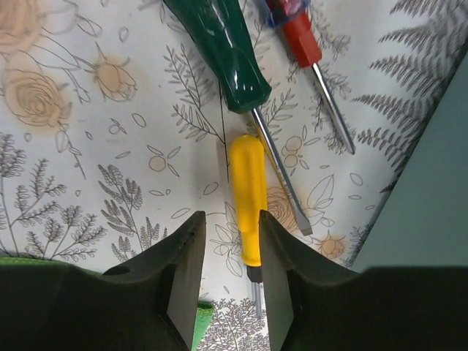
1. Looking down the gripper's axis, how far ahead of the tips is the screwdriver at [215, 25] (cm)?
3.5
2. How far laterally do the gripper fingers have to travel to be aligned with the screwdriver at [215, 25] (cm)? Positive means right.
-0.6
